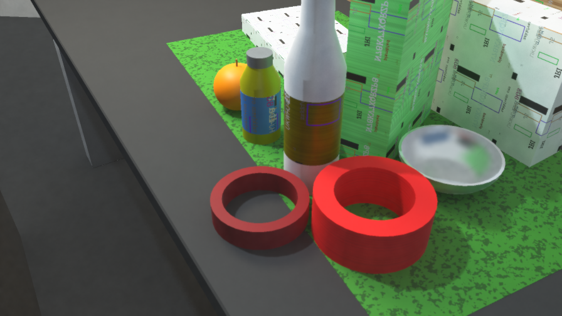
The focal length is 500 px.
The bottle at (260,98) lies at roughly 57.5 cm from the camera.
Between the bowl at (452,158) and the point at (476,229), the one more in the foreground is the point at (476,229).
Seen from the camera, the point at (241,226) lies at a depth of 46.7 cm.
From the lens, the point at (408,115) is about 58.2 cm away.
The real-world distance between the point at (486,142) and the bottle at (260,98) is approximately 26.0 cm.
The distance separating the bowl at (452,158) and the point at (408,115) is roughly 7.2 cm.
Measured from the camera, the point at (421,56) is 54.5 cm away.
